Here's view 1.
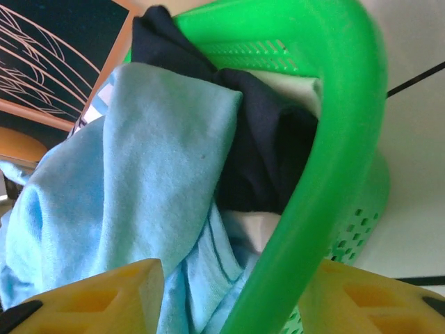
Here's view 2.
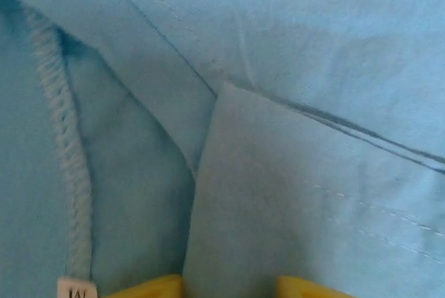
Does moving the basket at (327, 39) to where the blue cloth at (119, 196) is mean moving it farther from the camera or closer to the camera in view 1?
farther
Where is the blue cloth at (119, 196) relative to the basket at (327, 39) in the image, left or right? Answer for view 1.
left
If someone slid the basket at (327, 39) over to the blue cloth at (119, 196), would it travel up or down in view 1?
down
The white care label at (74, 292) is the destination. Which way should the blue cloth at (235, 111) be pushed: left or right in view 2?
left
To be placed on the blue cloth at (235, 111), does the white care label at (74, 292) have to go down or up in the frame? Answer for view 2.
up
